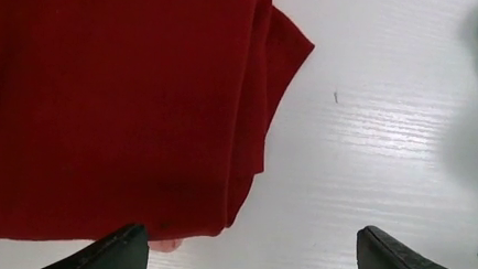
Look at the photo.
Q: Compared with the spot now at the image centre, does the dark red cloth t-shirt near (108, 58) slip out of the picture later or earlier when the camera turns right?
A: earlier
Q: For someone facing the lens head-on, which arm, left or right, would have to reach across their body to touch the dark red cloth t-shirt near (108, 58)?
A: left
